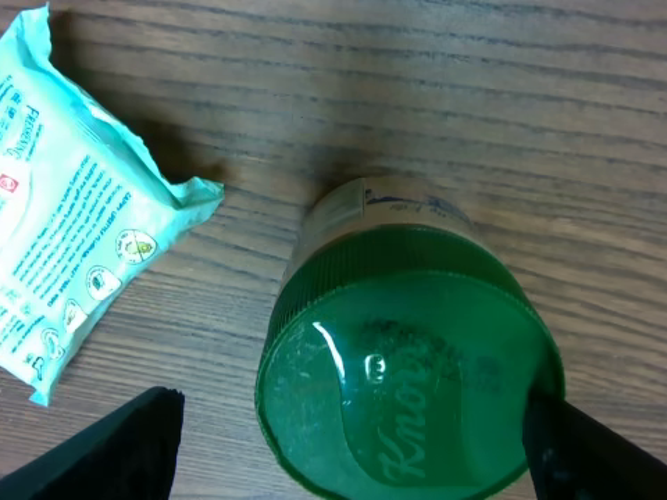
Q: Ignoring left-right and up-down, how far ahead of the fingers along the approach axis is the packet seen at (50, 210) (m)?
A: approximately 0.061 m
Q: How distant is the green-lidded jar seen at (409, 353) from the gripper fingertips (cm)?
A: approximately 1.8 cm
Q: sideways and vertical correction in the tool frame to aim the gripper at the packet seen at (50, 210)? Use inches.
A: 3.8 in to the left, 0.9 in up
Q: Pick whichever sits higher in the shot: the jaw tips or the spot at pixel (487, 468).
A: the jaw tips
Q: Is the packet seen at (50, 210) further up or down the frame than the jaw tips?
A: up
